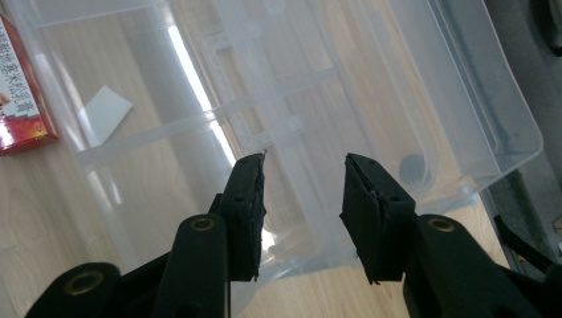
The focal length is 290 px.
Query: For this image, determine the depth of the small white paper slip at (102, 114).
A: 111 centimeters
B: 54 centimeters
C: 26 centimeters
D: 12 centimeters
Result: C: 26 centimeters
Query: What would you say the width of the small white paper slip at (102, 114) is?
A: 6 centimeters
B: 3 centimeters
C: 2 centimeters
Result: B: 3 centimeters
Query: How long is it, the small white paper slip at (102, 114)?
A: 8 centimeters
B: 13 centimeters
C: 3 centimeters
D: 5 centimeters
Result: D: 5 centimeters
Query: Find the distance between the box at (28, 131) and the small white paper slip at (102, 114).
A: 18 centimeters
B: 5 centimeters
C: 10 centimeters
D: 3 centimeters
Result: B: 5 centimeters
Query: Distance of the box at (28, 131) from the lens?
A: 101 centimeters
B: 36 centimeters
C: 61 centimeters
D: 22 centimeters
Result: D: 22 centimeters
